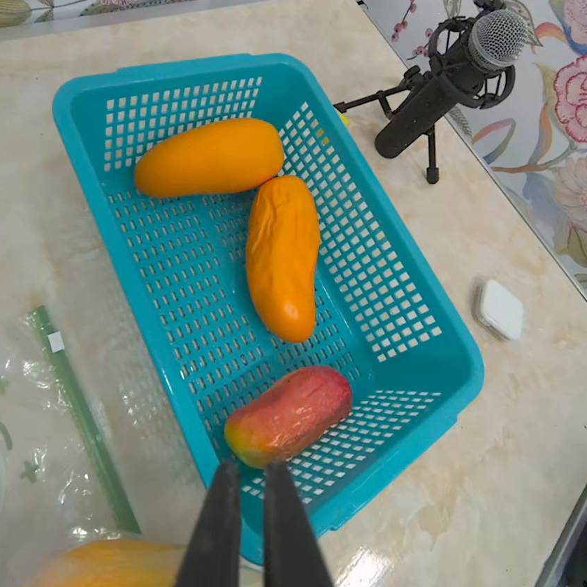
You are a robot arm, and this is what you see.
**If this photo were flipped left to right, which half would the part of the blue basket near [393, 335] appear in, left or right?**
Left

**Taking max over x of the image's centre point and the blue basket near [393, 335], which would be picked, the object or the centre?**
The object

